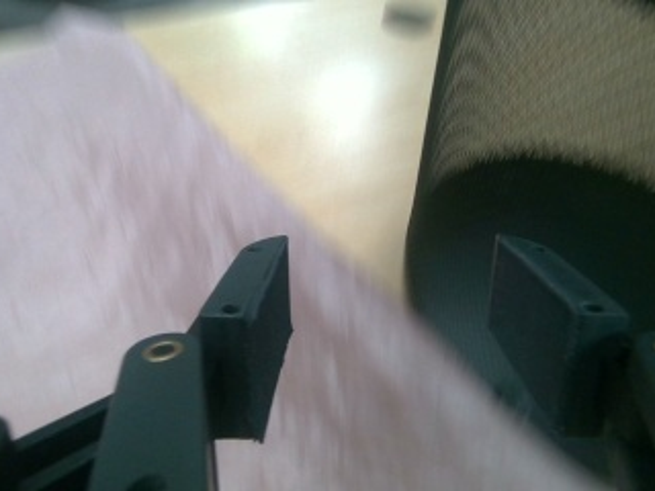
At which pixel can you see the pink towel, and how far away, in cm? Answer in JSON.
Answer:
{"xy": [66, 205], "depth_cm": 25.9}

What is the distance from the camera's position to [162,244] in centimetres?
24.4

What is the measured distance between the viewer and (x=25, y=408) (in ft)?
0.63

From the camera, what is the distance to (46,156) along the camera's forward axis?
0.28 meters

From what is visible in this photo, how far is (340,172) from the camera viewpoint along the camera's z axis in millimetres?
283

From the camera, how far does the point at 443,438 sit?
189mm

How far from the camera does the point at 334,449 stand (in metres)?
0.18

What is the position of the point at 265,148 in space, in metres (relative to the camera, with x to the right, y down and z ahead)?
(-0.041, -0.064, 0.295)

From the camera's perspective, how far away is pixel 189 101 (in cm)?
32.4

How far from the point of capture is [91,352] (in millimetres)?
207

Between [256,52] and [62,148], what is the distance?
0.552 ft

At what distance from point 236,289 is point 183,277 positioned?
0.531ft

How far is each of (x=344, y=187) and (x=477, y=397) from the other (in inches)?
5.62

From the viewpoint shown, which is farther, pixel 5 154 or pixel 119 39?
pixel 119 39

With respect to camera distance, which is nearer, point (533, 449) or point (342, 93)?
point (533, 449)

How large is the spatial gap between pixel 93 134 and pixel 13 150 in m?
0.05

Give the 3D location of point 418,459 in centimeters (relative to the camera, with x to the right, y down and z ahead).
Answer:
(3.8, 9.0, 18.4)

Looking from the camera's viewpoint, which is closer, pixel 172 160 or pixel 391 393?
pixel 391 393
